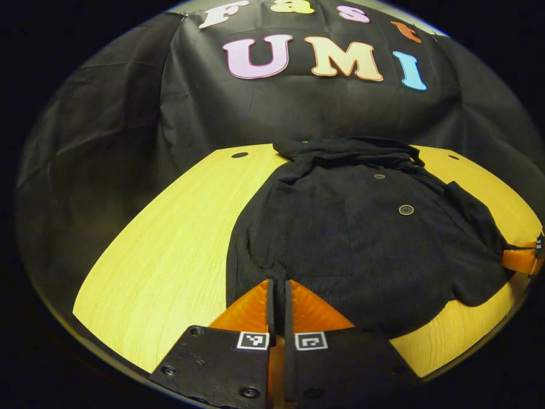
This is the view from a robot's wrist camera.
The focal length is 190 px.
Operator: Say the depth of the surface at (322, 124). (Unit: millimeters) A rough figure will do. Format: JSON
Robot: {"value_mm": 642}
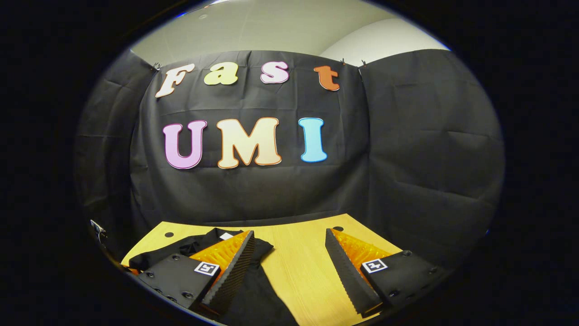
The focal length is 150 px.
Operator: Say the depth of the surface at (401, 214). (Unit: millimeters) A rough figure will do. Format: JSON
Robot: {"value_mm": 719}
